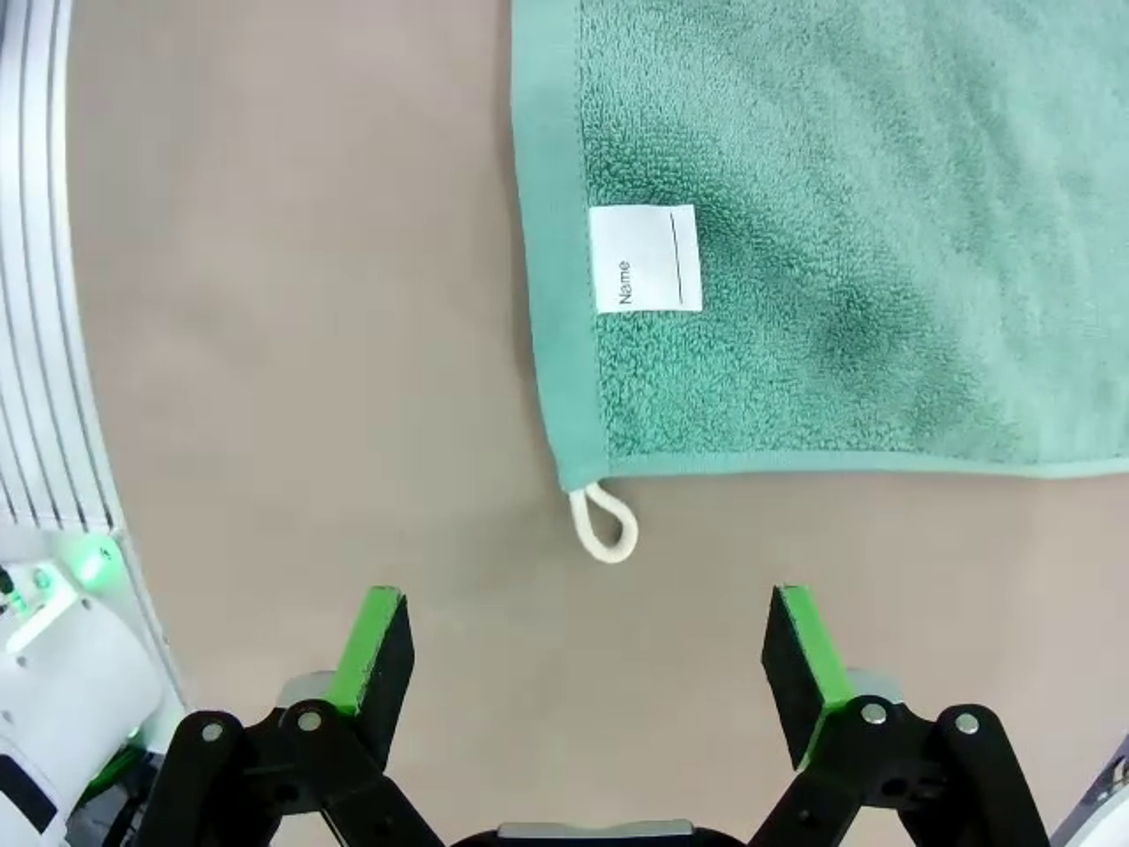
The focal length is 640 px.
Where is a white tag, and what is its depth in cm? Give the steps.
Pixel: (644, 260)
Endpoints: (592, 259), (698, 257)
Size in pixels = √((698 − 592)² + (259 − 257)²) = 106 px
Actual size ≈ 3.1 cm
Distance = focal length × actual size ÷ size in pixels = 640 × 3.1 ÷ 106 = 18.7 cm
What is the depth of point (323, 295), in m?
0.182
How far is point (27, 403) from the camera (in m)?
0.336
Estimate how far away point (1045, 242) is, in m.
0.173
